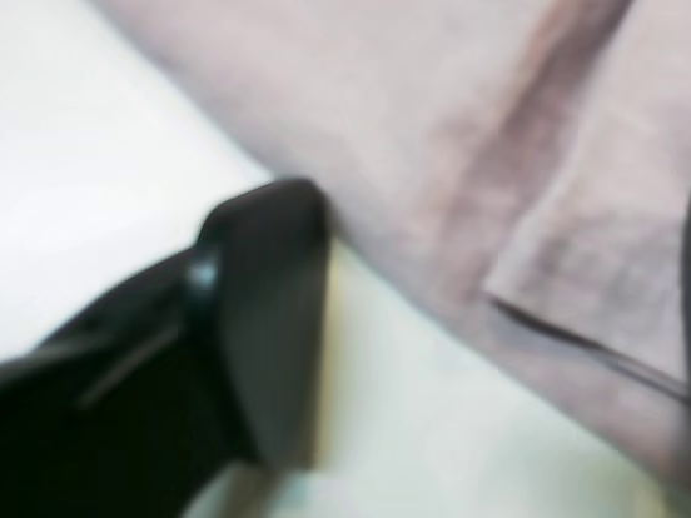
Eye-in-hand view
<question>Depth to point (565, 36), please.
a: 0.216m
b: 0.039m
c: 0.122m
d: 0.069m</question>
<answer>c</answer>
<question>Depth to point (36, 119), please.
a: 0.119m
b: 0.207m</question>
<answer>a</answer>
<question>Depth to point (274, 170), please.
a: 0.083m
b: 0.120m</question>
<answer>b</answer>
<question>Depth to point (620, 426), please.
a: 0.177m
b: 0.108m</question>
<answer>b</answer>
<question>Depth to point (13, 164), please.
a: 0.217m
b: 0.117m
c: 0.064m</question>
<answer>b</answer>
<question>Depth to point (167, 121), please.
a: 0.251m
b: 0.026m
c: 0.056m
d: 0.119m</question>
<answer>d</answer>
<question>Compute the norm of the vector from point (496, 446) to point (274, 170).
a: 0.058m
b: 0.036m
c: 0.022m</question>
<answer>a</answer>
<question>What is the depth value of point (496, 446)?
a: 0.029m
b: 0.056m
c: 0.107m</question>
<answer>c</answer>
